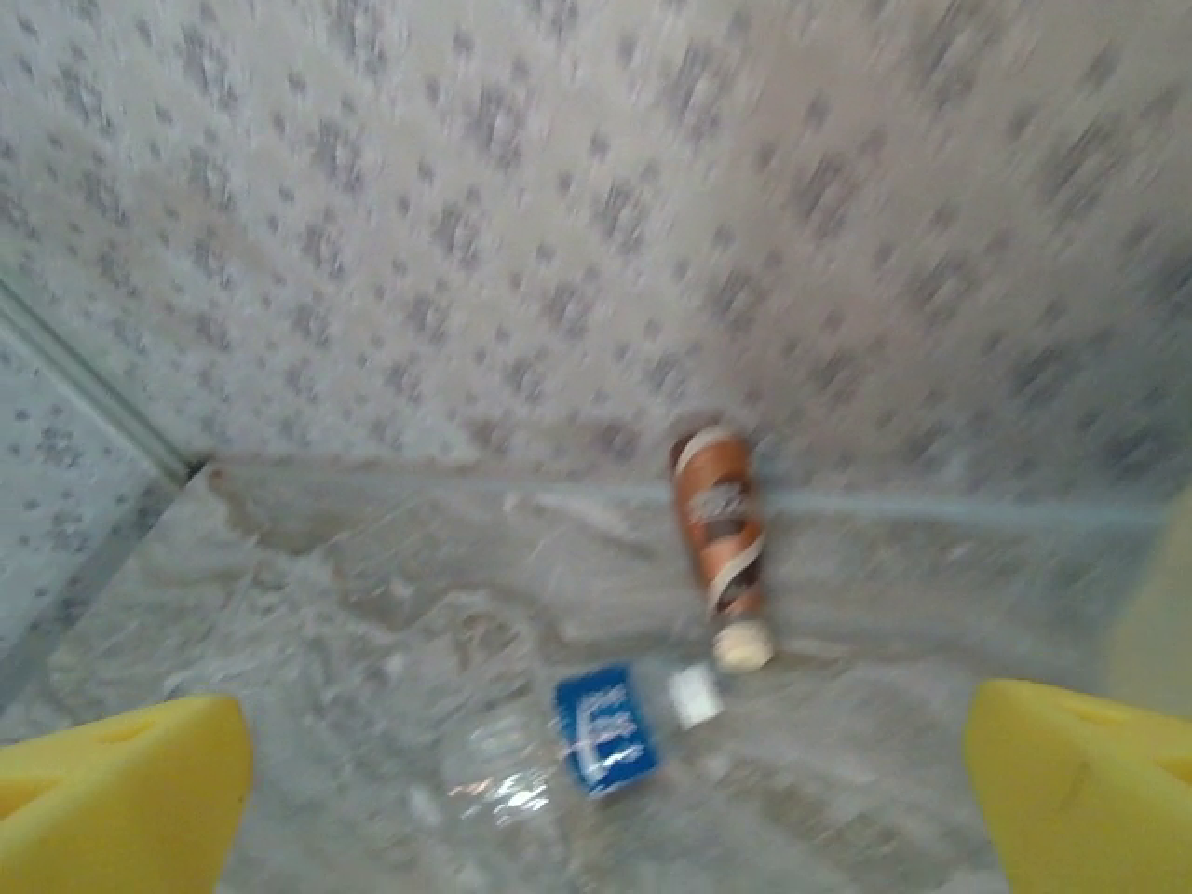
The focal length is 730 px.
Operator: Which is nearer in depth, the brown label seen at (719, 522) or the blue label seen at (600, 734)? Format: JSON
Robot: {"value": "blue label"}
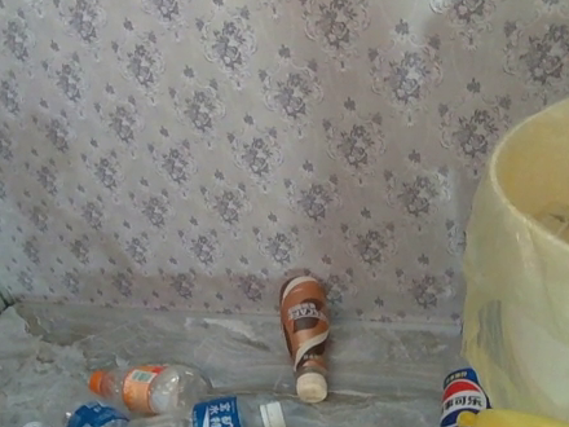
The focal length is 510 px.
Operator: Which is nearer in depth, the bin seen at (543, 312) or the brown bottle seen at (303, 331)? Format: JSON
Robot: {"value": "bin"}
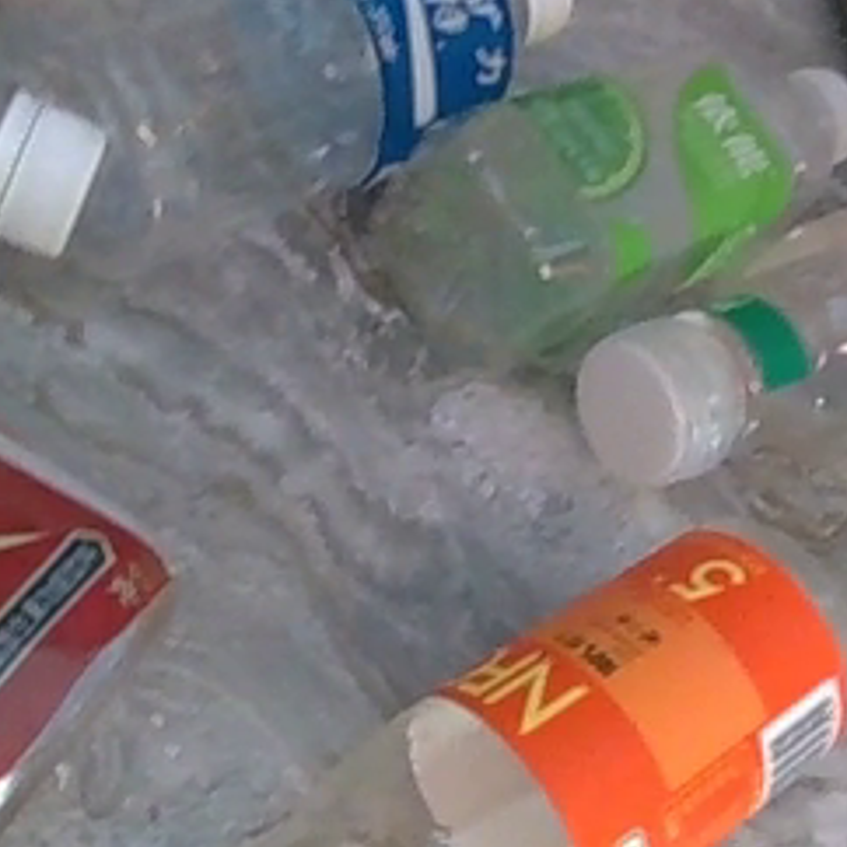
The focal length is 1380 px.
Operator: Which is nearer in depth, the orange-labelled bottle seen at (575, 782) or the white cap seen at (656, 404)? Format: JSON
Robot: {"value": "orange-labelled bottle"}
